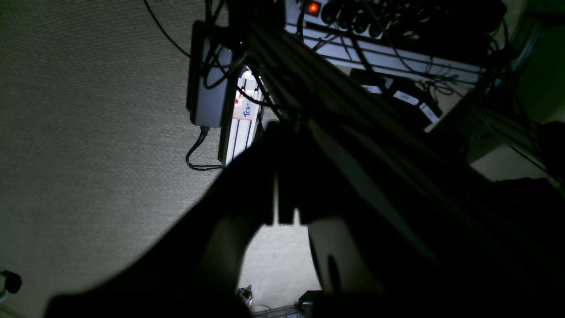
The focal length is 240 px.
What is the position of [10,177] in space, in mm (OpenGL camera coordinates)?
(-897, -51, -759)

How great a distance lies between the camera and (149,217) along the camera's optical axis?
3.251 ft

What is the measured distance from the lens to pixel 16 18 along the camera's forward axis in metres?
0.560

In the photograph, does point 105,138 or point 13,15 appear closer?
point 13,15

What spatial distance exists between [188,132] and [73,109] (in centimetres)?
32.4

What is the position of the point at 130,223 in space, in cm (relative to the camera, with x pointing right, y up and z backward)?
(-64.5, -25.4, -98.3)

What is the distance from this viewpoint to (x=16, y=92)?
0.643 metres

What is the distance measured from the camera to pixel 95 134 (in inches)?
29.78

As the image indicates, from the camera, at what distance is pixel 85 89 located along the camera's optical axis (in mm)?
683

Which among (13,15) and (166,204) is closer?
(13,15)

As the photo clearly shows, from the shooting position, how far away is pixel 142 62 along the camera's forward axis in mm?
682

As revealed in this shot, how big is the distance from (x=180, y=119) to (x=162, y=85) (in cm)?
11.9

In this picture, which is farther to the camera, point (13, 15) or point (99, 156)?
point (99, 156)

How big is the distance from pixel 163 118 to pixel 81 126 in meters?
0.238

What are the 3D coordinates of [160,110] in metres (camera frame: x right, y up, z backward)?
(-0.405, 0.165, -0.766)

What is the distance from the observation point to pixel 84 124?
733 millimetres

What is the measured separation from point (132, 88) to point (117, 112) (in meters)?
0.093

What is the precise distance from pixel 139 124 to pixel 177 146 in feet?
0.443

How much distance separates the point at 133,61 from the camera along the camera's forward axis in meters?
0.675

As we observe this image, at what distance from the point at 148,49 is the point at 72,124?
339 mm

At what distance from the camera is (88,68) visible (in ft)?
2.156
